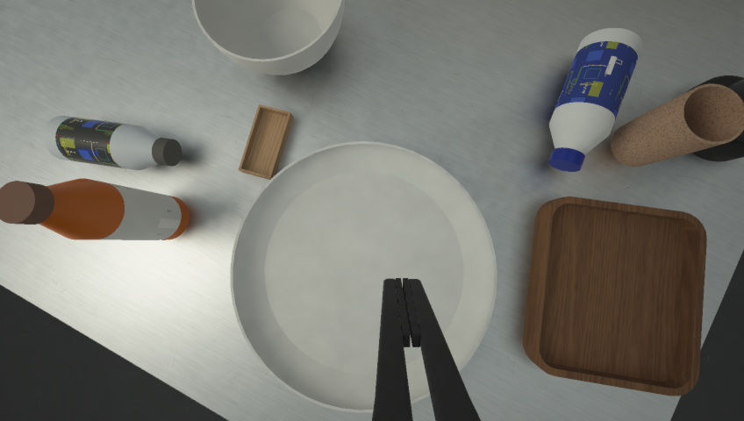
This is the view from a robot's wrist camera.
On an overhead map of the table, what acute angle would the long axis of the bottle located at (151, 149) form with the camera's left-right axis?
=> about 8°
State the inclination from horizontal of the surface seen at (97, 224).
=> about 68°
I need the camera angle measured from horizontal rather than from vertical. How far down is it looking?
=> about 84°
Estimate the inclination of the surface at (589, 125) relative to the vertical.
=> about 61°
